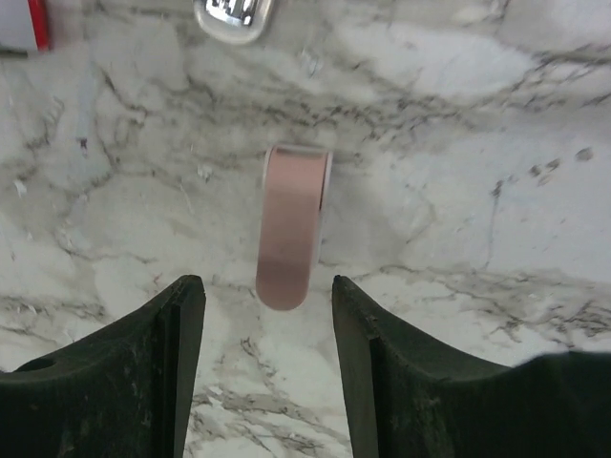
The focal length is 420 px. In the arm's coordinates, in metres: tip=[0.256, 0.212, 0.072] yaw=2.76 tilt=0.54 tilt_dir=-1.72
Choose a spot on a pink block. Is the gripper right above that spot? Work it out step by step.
Pink block: pixel (291, 228)
Spot straight below the gripper: (275, 260)
Error right in the picture: about 0.007 m
Error up in the picture: about 0.014 m
Picture right, in the arm's axes = (cos(yaw), sin(yaw)) = (cos(2.76), sin(2.76)) = (-0.928, 0.372)
Picture up, in the arm's axes = (-sin(yaw), cos(yaw)) = (-0.372, -0.928)
Move = error right * picture right + error up * picture up = 0.007 * (-0.928, 0.372) + 0.014 * (-0.372, -0.928) = (-0.012, -0.010) m
Goal = tip + move = (0.256, 0.212) + (-0.012, -0.010) = (0.244, 0.202) m
Length of the move = sqrt((-0.012)^2 + (-0.010)^2) = 0.016 m
Lined up (within 0.02 m)? 0.016 < 0.02, so yes
